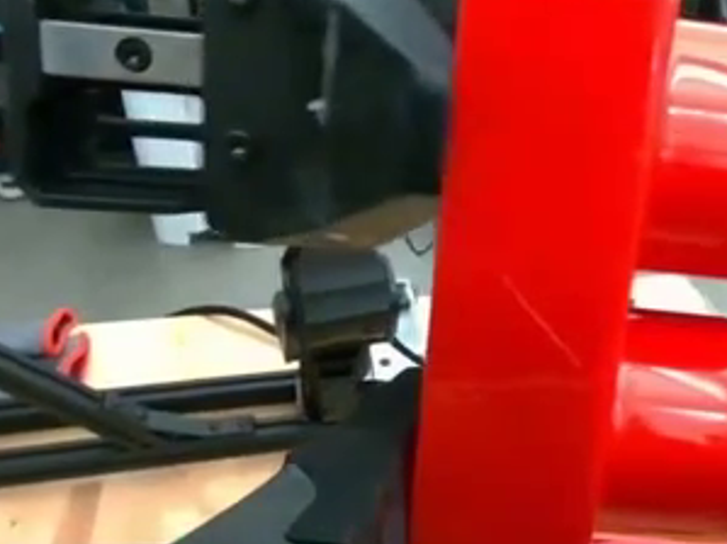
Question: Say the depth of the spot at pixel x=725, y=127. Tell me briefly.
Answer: 2.9in from the camera.

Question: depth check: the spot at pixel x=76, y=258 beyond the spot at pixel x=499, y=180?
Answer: Yes

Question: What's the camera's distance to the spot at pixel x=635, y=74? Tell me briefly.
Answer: I'd say 2.7in.

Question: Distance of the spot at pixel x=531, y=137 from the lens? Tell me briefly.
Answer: I'd say 2.8in.

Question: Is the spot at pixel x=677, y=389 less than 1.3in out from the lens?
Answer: No

